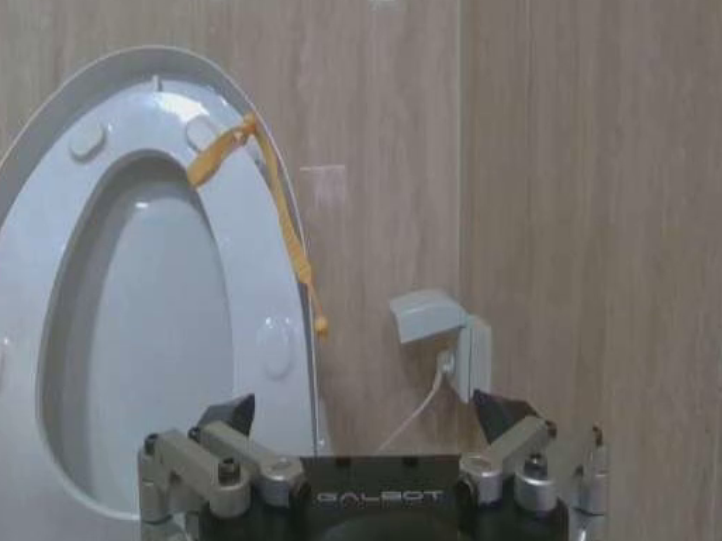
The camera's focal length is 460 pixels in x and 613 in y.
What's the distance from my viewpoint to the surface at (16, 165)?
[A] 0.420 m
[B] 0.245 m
[A] 0.420 m
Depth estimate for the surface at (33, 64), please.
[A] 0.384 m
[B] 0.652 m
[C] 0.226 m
[B] 0.652 m
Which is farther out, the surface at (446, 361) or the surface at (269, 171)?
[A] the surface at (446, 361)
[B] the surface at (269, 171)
[A] the surface at (446, 361)
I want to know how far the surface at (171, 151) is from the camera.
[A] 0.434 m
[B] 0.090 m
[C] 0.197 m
[A] 0.434 m
